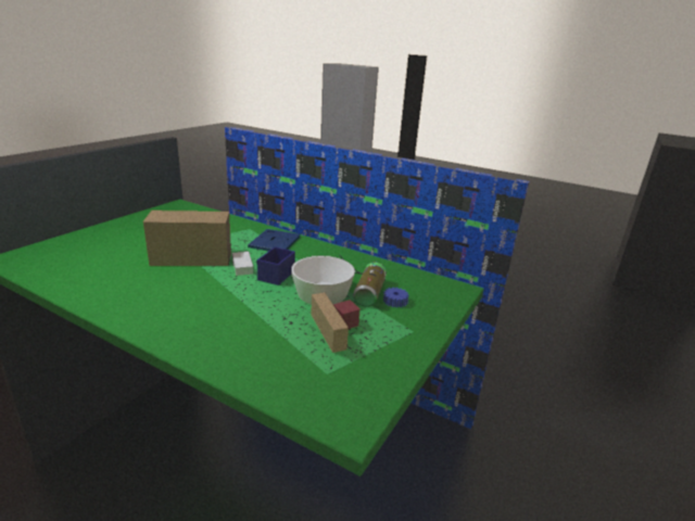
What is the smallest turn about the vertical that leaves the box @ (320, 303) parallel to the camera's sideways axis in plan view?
69°

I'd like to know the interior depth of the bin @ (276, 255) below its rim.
2.1 inches

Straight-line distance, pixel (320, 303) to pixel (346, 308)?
2.2 inches

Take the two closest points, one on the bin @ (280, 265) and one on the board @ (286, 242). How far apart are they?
3.1 inches

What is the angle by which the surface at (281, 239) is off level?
0°

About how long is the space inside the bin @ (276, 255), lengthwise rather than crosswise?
3.2 inches

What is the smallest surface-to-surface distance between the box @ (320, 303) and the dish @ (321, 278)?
0.6 inches

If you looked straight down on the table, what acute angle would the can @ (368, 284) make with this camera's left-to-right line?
76°

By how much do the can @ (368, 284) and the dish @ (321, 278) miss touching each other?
0.5 inches

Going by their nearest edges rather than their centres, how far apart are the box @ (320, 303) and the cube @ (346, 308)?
0.3 inches

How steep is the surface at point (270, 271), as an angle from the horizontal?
90°

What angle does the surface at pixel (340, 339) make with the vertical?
0°

